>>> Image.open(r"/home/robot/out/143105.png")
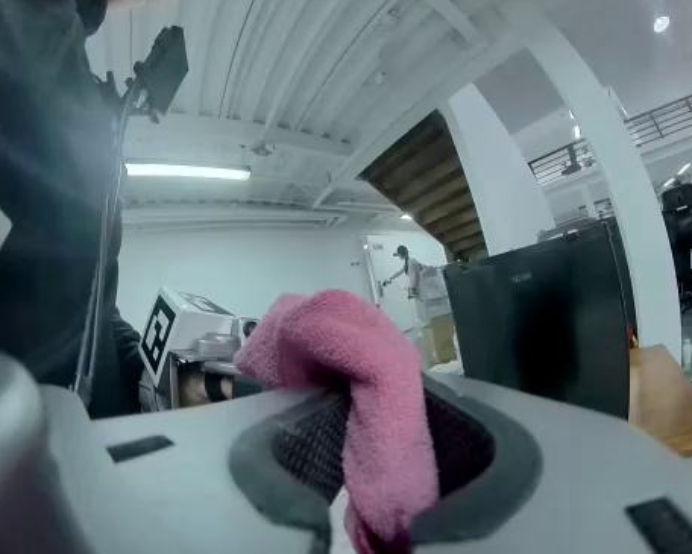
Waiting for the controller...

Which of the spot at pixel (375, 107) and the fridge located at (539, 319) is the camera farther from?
The spot at pixel (375, 107)
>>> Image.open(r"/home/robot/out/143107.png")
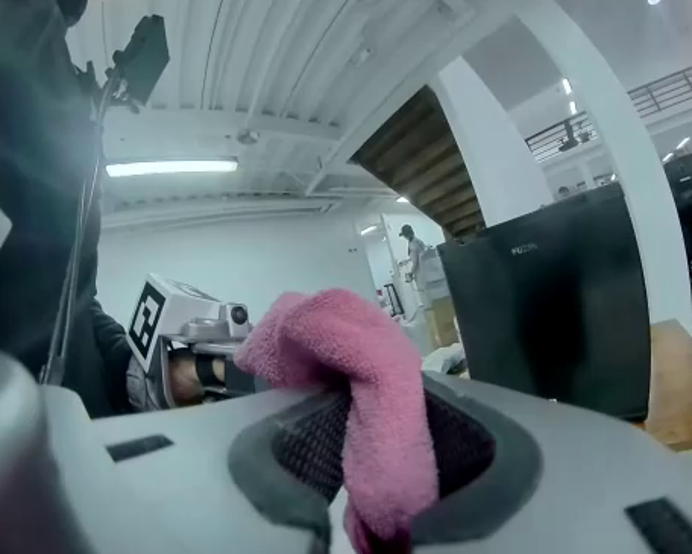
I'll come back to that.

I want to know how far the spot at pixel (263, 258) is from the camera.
3.31 m
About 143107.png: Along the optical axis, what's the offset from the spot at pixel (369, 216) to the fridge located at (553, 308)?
-4.07 m
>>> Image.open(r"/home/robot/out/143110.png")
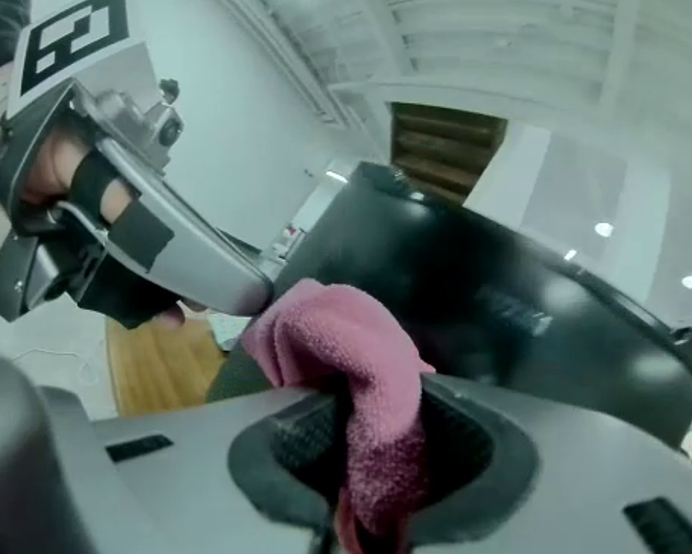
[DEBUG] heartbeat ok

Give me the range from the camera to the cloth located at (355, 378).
0.08 m
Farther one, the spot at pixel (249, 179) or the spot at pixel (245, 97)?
The spot at pixel (249, 179)
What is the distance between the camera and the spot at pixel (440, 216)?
0.18 m
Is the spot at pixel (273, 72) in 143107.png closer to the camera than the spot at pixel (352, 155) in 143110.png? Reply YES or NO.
YES
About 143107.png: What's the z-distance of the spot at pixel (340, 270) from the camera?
3.92 m
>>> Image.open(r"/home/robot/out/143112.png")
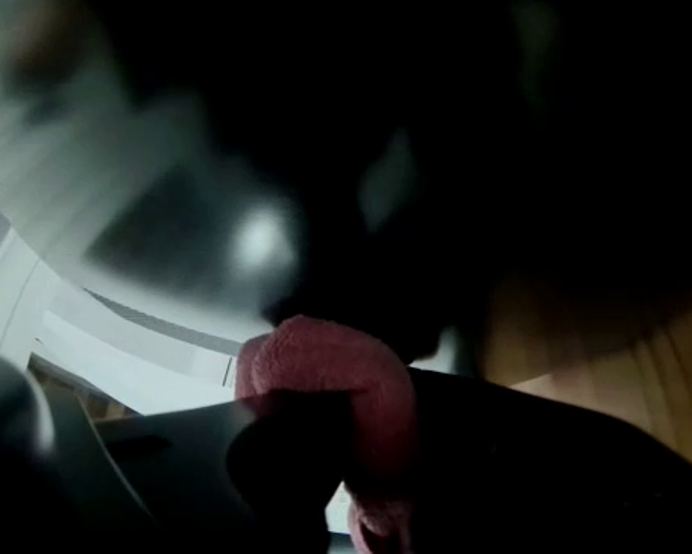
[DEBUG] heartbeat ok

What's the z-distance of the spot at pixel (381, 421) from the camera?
0.08 m
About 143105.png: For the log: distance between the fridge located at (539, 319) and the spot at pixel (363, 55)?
2.02 m
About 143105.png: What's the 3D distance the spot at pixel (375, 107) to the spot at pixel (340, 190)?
1.45 m
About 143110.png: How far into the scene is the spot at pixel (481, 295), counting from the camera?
0.15 m
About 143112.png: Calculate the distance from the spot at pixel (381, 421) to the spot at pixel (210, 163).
0.12 m
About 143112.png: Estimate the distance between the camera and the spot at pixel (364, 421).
0.09 m
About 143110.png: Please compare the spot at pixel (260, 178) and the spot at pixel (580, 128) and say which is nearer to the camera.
The spot at pixel (580, 128)
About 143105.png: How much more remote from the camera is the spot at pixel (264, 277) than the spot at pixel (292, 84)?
1.82 m
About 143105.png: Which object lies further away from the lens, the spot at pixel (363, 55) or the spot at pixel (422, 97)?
The spot at pixel (422, 97)
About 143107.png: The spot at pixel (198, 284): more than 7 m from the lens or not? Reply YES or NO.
NO
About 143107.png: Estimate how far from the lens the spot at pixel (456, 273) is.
0.50 m
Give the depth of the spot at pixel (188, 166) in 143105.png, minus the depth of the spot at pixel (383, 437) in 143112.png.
1.70 m
